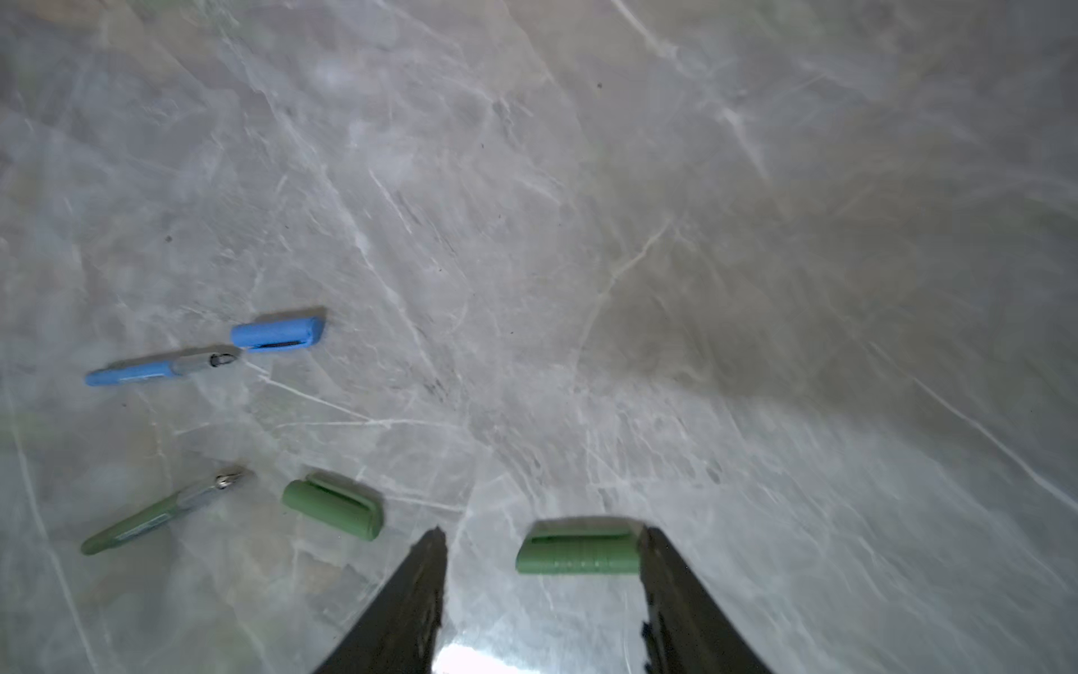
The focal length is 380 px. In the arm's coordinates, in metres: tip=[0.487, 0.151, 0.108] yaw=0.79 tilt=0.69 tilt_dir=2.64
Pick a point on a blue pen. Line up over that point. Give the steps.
Blue pen: at (181, 366)
Spot straight below the gripper: (580, 487)
Error right in the picture ≈ -0.253 m
Error up in the picture ≈ 0.059 m
Picture right, in the arm's axes = (cos(yaw), sin(yaw)) = (cos(0.79), sin(0.79)) = (0.704, 0.710)
Picture up, in the arm's axes = (-sin(yaw), cos(yaw)) = (-0.710, 0.704)
Move = error right × picture right + error up × picture up = -0.253 × (0.704, 0.710) + 0.059 × (-0.710, 0.704) = (-0.220, -0.138) m
New position = tip + move = (0.487, 0.151) + (-0.220, -0.138) = (0.267, 0.013) m
Length of the move = √((-0.220)² + (-0.138)²) = 0.260 m
Lined up before the move (within 0.02 m)? 0.260 ≥ 0.02, so no
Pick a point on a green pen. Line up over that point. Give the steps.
Green pen: at (155, 515)
Spot straight below the gripper: (580, 487)
Error right in the picture ≈ -0.257 m
Error up in the picture ≈ -0.025 m
Picture right, in the arm's axes = (cos(yaw), sin(yaw)) = (cos(0.79), sin(0.79)) = (0.704, 0.710)
Picture up, in the arm's axes = (-sin(yaw), cos(yaw)) = (-0.710, 0.704)
Move = error right × picture right + error up × picture up = -0.257 × (0.704, 0.710) + (-0.025) × (-0.710, 0.704) = (-0.163, -0.200) m
New position = tip + move = (0.487, 0.151) + (-0.163, -0.200) = (0.324, -0.049) m
Length of the move = √((-0.163)² + (-0.200)²) = 0.258 m
Lined up before the move (within 0.02 m)? 0.258 ≥ 0.02, so no
